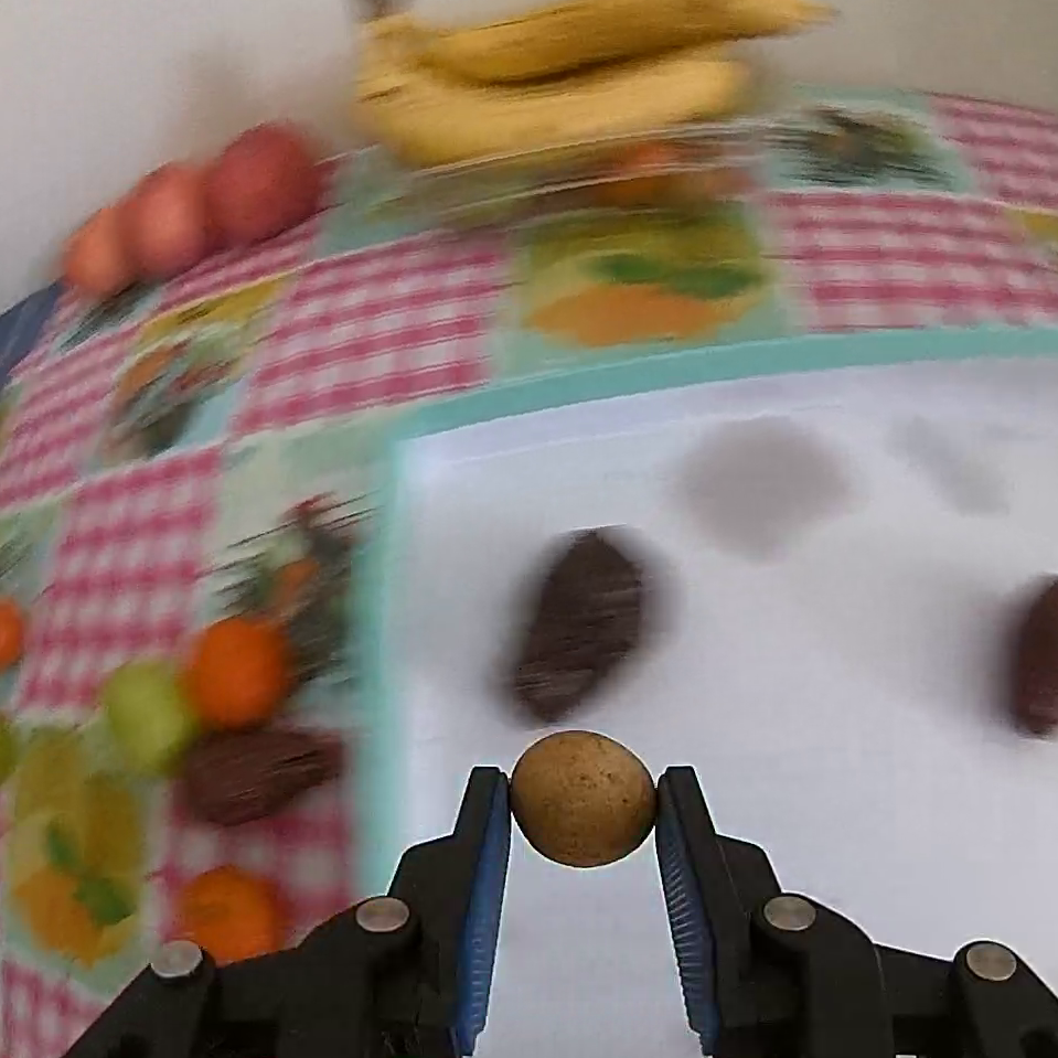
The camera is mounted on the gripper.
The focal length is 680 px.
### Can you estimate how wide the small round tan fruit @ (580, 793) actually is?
approximately 23 mm

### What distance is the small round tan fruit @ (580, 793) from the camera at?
approximately 104 mm

